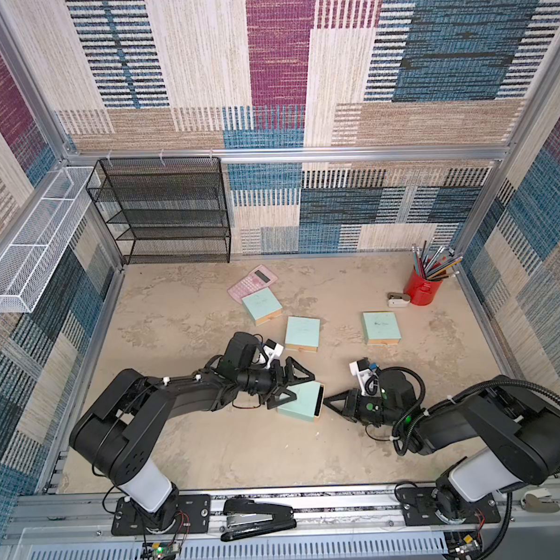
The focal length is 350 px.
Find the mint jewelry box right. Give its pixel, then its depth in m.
(380, 328), 1.007 m
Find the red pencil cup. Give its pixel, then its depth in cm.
(421, 291), 103.9 cm
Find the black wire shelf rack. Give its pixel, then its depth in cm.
(149, 206), 110.7 cm
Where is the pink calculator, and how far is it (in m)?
(260, 277), 1.147 m
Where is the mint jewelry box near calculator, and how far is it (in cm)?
(262, 306), 105.9 cm
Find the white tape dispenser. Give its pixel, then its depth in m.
(395, 300), 1.084 m
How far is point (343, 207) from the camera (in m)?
1.128
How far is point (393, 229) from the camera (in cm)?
120.6
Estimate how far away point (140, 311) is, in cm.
109.8
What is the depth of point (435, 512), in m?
0.742
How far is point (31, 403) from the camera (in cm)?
81.6
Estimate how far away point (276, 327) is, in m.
1.050
